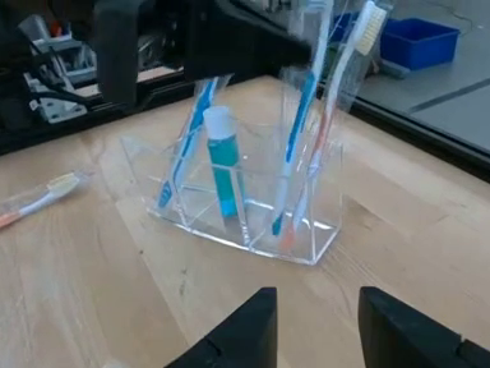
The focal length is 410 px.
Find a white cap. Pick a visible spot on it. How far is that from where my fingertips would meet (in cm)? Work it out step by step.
Where the fingertips would meet: pixel (318, 303), depth ≈ 10.9 cm
White cap: pixel (220, 123), depth ≈ 32.0 cm
Ahead = object depth - fingertip depth = 32.0 - 10.9 = 21.1 cm
Right of the fingertips ≈ -5.6 cm
Down from the fingertips ≈ -10.3 cm
Total distance = sqrt(ahead^2 + right^2 + down^2) = sqrt(21.1^2 + (-5.6)^2 + (-10.3)^2) = 24.1 cm
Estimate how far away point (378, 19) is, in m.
0.261
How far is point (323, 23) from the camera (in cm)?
24.9
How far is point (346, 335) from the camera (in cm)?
26.8
